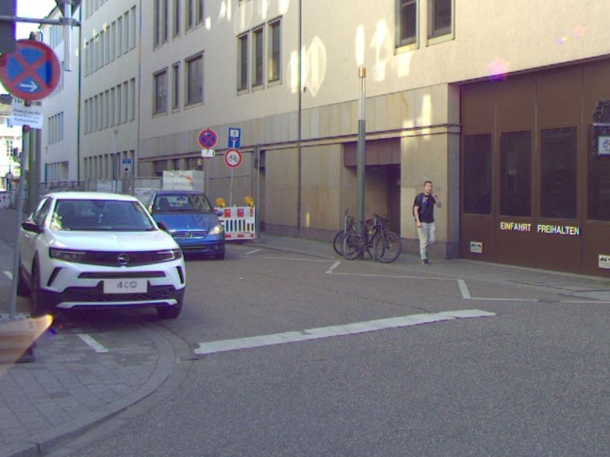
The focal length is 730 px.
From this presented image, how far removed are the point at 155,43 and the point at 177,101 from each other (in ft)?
15.5

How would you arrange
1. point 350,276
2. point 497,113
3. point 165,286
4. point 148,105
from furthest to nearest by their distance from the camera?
point 148,105 > point 497,113 > point 350,276 > point 165,286

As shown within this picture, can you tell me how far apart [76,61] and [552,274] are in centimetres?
4771

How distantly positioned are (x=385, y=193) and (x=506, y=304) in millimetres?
12958

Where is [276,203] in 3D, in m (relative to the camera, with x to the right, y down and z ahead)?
(-0.99, -0.85, 25.24)

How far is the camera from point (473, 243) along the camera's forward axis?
56.8 ft

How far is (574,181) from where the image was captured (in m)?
14.6

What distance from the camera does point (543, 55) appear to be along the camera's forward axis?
14584mm

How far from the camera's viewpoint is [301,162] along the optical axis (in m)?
23.7

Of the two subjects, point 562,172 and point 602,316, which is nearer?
point 602,316

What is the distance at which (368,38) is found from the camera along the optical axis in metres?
20.1

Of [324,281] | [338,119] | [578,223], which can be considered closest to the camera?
[324,281]

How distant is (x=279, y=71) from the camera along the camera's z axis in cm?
2482

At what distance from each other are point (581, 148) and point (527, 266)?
2540 mm

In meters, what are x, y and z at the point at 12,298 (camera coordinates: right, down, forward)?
(-3.97, 0.91, 10.02)

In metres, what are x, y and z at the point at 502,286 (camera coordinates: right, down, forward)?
(3.04, 0.85, 11.29)

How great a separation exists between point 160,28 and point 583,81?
26609mm

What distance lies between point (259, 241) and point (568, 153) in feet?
34.2

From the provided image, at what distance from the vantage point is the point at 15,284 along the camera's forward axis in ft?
35.8

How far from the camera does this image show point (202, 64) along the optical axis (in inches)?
1232

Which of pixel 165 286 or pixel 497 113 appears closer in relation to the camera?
pixel 165 286

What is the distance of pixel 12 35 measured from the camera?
6853 mm

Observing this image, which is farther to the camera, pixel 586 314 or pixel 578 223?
pixel 578 223
